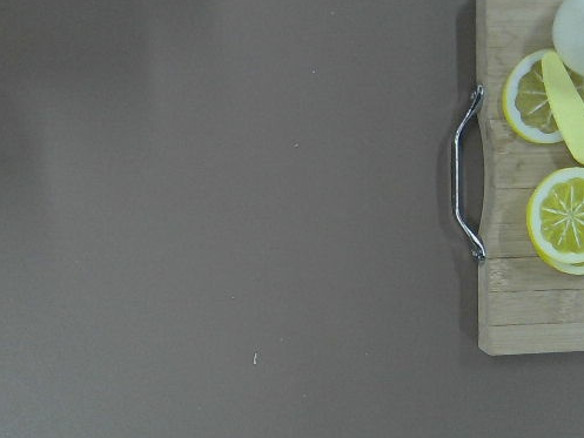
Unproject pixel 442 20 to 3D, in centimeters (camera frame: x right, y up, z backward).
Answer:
(9.8, 13.0, -37.0)

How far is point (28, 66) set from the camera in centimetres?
34.7

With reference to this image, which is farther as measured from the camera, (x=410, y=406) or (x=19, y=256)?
(x=410, y=406)

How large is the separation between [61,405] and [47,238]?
0.372ft

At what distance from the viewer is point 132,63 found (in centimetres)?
35.3

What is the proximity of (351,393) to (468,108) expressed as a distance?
20.6 cm

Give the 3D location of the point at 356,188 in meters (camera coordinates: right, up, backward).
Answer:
(0.043, 0.020, -0.369)

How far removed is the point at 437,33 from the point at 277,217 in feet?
0.524

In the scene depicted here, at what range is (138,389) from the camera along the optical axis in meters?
0.360

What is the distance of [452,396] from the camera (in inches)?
14.95

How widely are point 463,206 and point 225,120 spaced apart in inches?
6.66

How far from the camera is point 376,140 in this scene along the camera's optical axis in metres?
0.369

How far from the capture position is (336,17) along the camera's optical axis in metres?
0.363

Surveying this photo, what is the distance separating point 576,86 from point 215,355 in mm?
289

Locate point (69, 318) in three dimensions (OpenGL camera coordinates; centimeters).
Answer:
(-14.8, -6.7, -35.5)

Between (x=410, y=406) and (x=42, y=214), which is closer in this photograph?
(x=42, y=214)

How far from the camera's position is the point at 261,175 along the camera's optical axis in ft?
1.190

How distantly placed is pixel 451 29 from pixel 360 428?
0.901 feet

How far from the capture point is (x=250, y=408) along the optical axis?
0.368 meters

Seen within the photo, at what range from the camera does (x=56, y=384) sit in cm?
35.5
